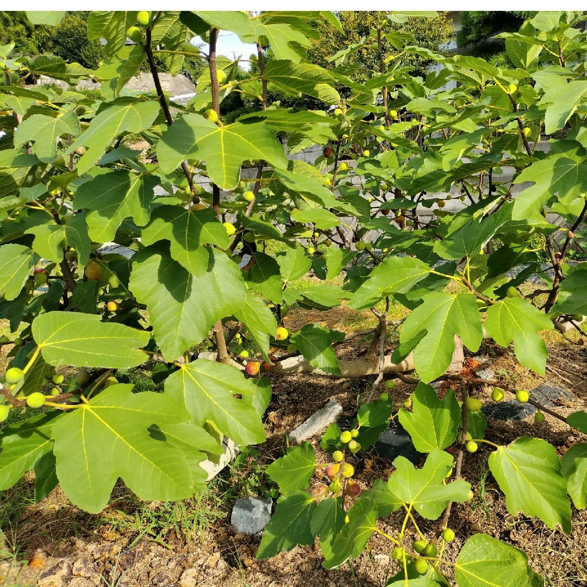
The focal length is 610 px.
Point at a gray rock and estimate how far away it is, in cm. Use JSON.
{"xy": [508, 410], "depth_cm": 154.2}
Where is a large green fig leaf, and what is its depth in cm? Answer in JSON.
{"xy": [120, 448], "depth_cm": 90.6}
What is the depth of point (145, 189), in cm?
100.3
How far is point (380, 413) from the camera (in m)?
1.202
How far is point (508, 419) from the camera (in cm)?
152.5
